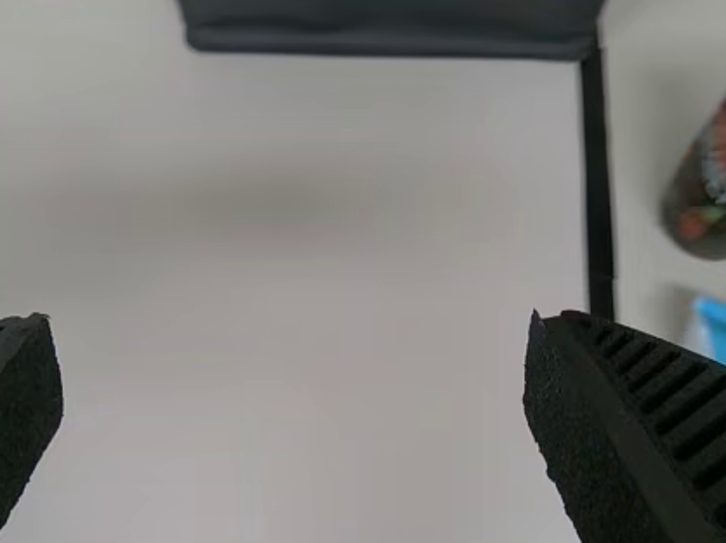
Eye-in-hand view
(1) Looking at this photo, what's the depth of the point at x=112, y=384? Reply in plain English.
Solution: Close to 42.6 cm.
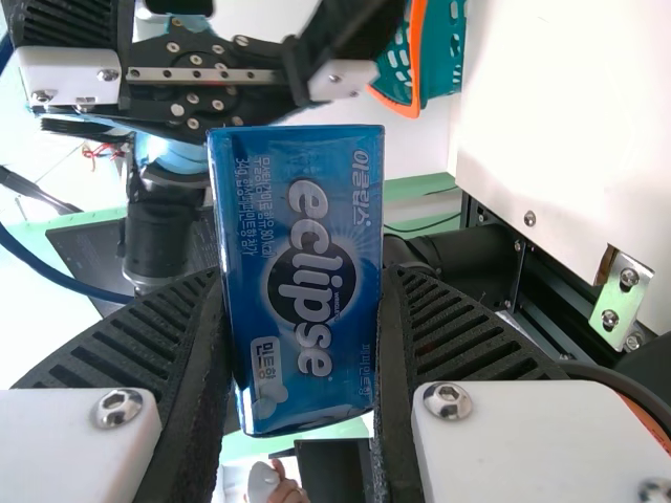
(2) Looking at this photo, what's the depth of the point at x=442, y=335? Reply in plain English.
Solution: Close to 8.6 cm.
